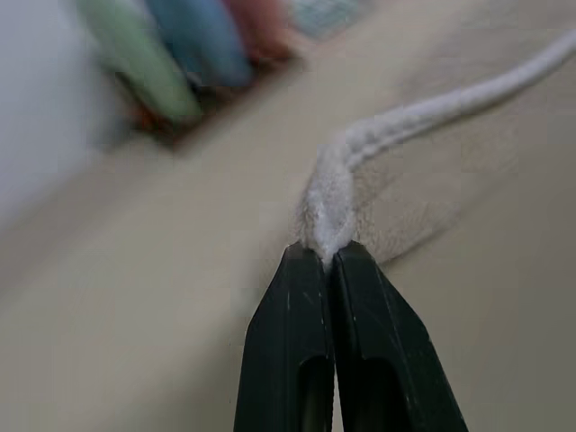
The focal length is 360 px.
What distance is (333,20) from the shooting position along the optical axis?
54.5 cm

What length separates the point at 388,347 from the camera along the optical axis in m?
0.06

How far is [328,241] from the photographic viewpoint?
3.27 inches

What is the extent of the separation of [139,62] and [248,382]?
0.38 metres

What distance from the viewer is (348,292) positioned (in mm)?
70

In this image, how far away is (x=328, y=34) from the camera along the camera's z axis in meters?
0.54

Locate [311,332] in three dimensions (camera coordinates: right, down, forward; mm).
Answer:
(4, 20, 62)

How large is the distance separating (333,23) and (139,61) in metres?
0.32

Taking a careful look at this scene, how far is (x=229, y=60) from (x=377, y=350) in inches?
16.37

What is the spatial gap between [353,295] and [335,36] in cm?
54.4

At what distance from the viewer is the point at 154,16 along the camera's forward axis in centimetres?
40.8

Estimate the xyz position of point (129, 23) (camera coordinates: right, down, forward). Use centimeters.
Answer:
(-15.6, -19.1, 34.4)

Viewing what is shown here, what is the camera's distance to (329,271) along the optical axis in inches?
3.19

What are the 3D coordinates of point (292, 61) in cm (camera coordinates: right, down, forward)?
(0.6, -21.0, 47.3)

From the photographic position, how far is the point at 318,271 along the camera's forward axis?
76mm

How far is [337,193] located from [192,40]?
0.37m

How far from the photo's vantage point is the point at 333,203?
9.0 cm
